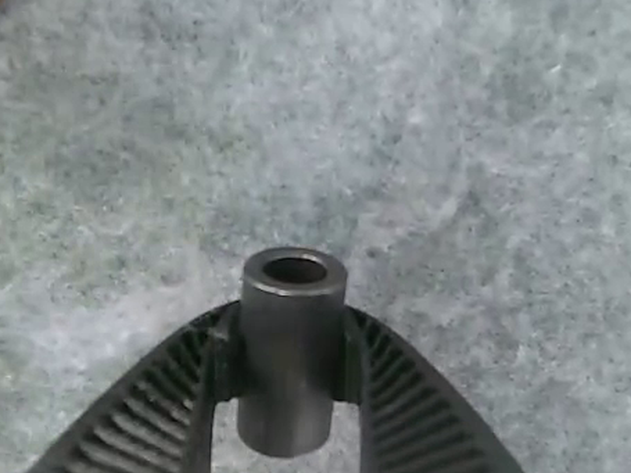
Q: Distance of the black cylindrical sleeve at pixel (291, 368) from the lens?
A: The distance between the lens and the black cylindrical sleeve at pixel (291, 368) is 115 millimetres.
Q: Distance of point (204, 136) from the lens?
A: The distance between the lens and point (204, 136) is 149 millimetres.
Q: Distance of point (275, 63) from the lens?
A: The distance between the lens and point (275, 63) is 149 millimetres.
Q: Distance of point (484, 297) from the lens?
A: The distance between the lens and point (484, 297) is 152 millimetres.
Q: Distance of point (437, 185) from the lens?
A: The distance between the lens and point (437, 185) is 151 millimetres.
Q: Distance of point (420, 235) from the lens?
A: The distance between the lens and point (420, 235) is 151 millimetres.
